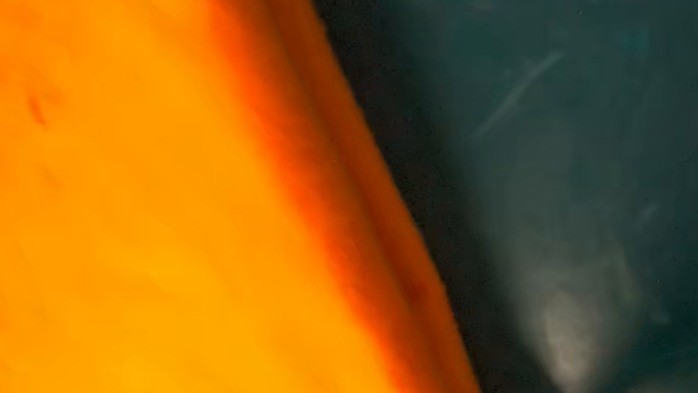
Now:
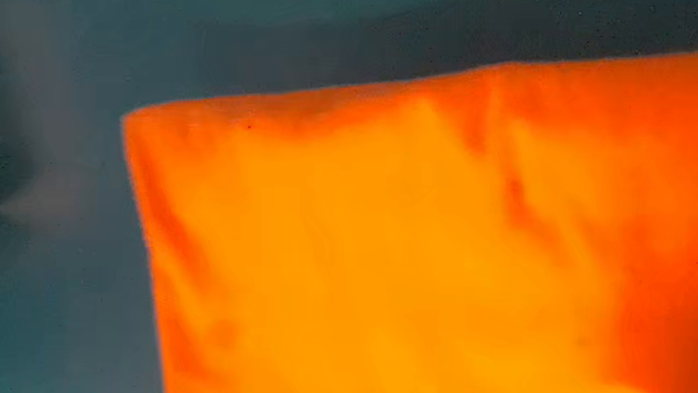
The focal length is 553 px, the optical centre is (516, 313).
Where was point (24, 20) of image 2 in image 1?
out of view
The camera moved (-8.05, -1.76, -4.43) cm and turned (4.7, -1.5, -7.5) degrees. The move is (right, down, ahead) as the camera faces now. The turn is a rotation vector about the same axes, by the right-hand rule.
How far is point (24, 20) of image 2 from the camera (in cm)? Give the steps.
Match in image 1: out of view, so can't triangulate
Depth by eye ≈ 24.2 cm
